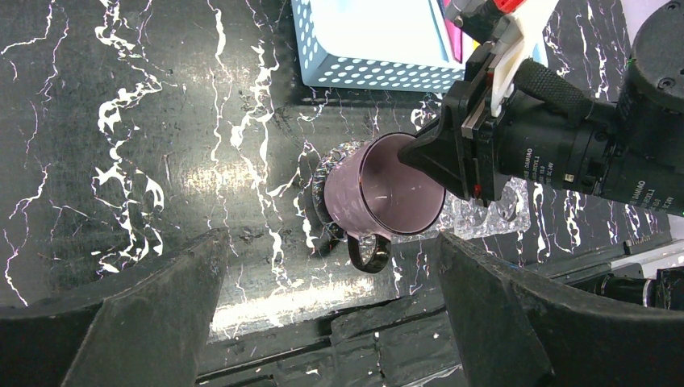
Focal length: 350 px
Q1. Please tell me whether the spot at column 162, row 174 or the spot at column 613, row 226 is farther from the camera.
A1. The spot at column 613, row 226

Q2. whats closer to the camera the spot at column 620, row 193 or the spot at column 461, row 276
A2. The spot at column 461, row 276

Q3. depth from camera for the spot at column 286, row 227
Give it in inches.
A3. 13.5 inches

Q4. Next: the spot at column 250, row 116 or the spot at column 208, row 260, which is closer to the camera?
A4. The spot at column 208, row 260

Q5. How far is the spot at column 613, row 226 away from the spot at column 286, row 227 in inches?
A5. 21.4 inches

